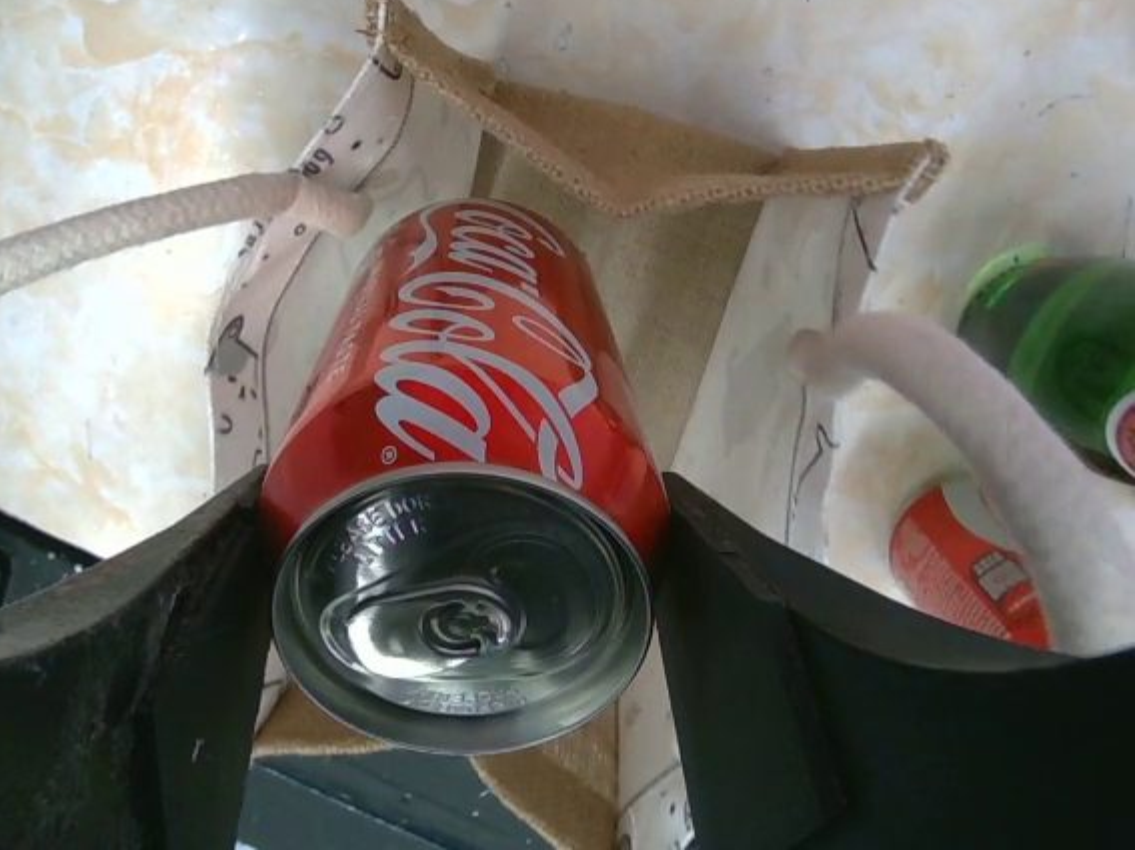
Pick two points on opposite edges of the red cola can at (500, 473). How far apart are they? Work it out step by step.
Physical size ≈ 5.7 cm
Endpoints: (263, 495), (652, 460)
Size in the image = √((652 − 263)² + (495 − 460)²) = 391 px
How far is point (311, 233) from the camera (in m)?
0.196
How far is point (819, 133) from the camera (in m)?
0.301
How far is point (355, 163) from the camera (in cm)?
19.0
